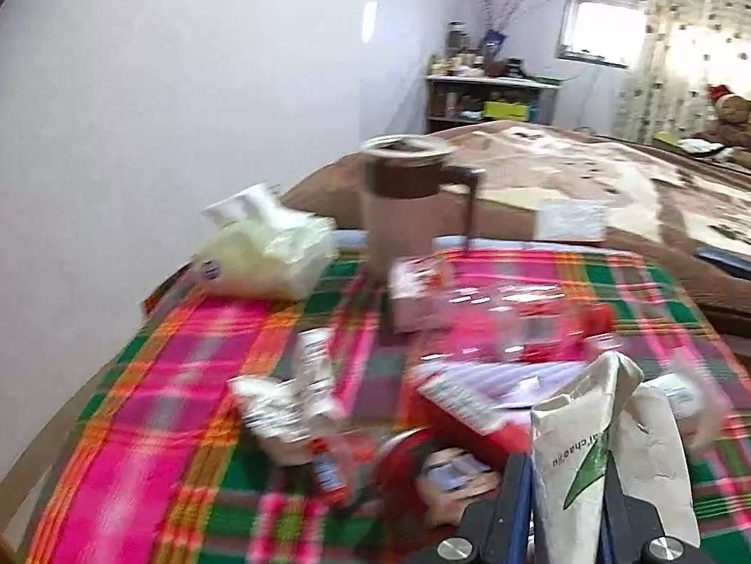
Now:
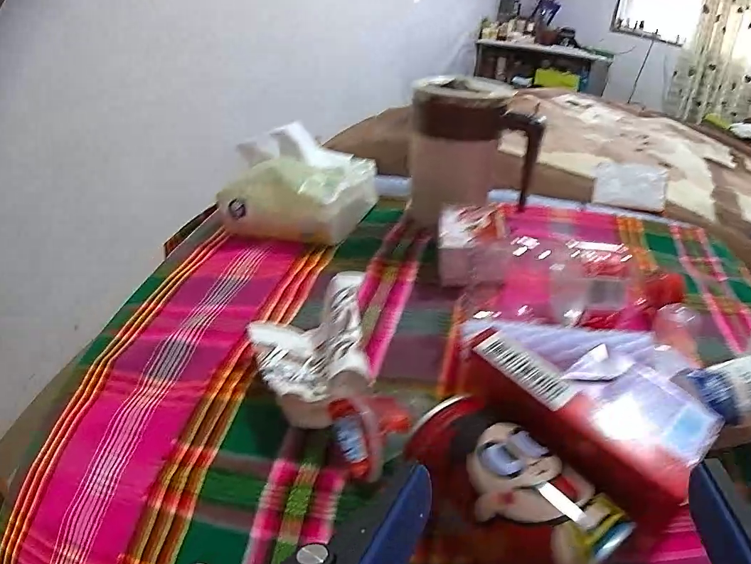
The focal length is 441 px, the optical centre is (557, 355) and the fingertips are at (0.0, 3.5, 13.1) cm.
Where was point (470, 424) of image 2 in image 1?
[424, 451]
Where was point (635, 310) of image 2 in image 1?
[570, 341]
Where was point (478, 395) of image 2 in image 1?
[430, 427]
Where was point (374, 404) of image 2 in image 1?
[349, 440]
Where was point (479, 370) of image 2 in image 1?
[428, 406]
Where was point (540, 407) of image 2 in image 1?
[472, 434]
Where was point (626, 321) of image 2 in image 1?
[561, 352]
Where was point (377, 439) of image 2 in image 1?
[352, 469]
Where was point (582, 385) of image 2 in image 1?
[512, 413]
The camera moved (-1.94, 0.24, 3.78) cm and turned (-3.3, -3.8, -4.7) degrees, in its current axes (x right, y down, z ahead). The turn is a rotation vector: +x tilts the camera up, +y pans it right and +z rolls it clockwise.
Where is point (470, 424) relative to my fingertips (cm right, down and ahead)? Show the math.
Match in image 1: (424, 451)
Lens distortion: too large to triangulate
Depth by eye ≈ 16.1 cm
Right of the camera = (x - centre x) * depth / focal length = (470 - 557) * 16.1 / 441 = -3.2 cm
Down from the camera = (y - centre y) * depth / focal length = (424 - 355) * 16.1 / 441 = 2.5 cm
Offset = (right, down, depth) - fingertips = (-3.2, 2.5, 16.1) - (0.0, 3.5, 13.1) = (-3.2, -1.0, 3.0) cm
Would the fingertips close on that exact spot? no
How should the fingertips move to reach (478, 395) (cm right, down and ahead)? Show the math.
Match in image 1: (430, 427)
Lens distortion: too large to triangulate
Depth by eye ≈ 18.0 cm
Right of the camera = (x - centre x) * depth / focal length = (478 - 557) * 18.0 / 441 = -3.2 cm
Down from the camera = (y - centre y) * depth / focal length = (395 - 355) * 18.0 / 441 = 1.6 cm
Offset = (right, down, depth) - fingertips = (-3.2, 1.6, 18.0) - (0.0, 3.5, 13.1) = (-3.2, -1.9, 4.9) cm
Would the fingertips close on that exact spot? no
